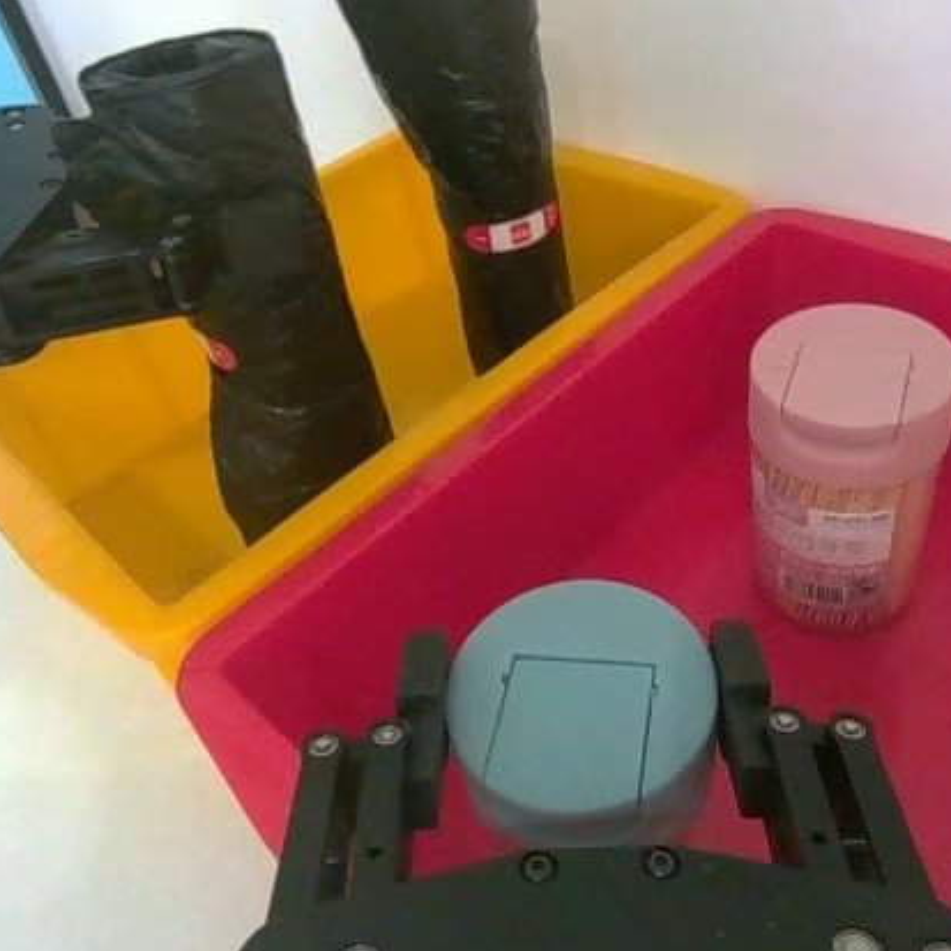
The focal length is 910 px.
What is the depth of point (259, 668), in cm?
20.0
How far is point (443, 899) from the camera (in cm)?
10.1
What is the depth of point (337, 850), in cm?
12.4
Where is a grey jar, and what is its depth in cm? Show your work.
Location: (583, 719)
Opposite edges: (447, 712), (717, 712)
Span in pixels = 717 - 447 = 270 px
Actual span ≈ 4.5 cm
Depth = focal length * actual span / span in pixels = 910 * 4.5 / 270 = 15.2 cm
